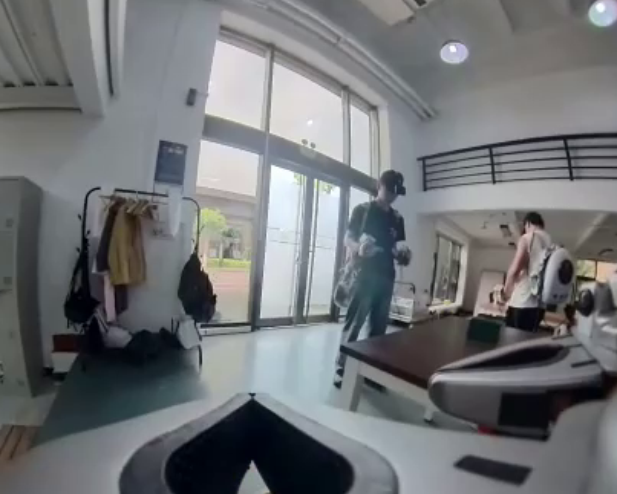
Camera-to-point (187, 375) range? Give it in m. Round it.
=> Approx. 1.5 meters
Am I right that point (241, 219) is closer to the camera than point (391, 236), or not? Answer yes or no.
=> No
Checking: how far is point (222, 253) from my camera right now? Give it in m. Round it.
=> Approx. 2.7 meters
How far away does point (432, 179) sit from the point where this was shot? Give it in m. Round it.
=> Approx. 4.9 meters
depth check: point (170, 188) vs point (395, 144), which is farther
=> Point (395, 144)
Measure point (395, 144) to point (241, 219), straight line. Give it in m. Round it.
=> Approx. 3.5 meters
